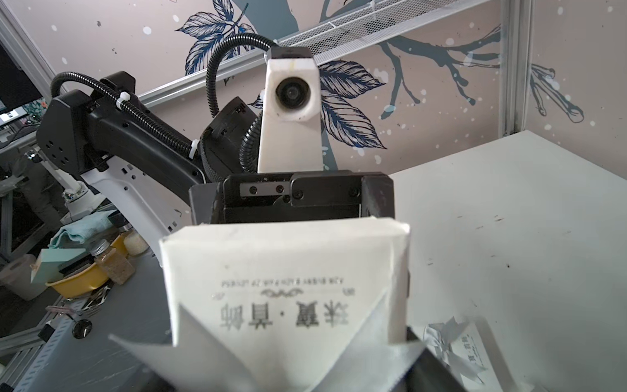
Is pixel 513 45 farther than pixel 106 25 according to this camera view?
Yes

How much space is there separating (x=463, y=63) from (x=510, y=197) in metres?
0.319

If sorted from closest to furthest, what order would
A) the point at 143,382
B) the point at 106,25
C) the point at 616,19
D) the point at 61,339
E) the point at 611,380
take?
1. the point at 143,382
2. the point at 611,380
3. the point at 616,19
4. the point at 106,25
5. the point at 61,339

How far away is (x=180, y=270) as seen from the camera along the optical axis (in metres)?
0.077

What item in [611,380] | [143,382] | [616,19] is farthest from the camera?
[616,19]

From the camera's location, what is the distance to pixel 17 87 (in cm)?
63.0

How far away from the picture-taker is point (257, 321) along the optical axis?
7.8 centimetres

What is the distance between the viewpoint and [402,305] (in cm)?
8.2

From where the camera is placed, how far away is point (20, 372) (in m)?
0.581

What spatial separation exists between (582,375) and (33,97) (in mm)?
1153

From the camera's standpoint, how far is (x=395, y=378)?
2.90 inches

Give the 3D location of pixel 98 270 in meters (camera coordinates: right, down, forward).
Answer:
(-0.557, 0.179, 0.688)

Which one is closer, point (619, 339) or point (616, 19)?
point (619, 339)

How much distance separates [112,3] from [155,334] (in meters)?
0.642

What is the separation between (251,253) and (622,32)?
0.706 metres

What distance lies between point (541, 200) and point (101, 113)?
0.701 metres

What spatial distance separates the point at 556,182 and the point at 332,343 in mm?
665

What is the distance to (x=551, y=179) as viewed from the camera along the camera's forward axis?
0.575 m

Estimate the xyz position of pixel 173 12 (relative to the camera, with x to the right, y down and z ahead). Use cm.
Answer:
(-29.9, -36.4, 55.1)

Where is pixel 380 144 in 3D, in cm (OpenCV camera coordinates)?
(17.9, -13.1, 76.7)

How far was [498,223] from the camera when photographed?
531mm

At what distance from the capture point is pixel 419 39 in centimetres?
64.4

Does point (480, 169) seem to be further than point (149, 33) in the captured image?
Yes
